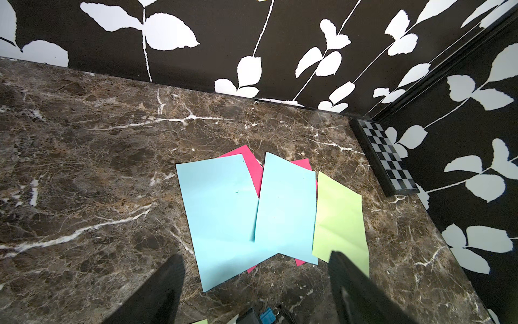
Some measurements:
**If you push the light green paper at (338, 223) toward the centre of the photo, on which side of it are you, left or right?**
right

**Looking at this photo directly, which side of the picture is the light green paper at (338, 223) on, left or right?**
right

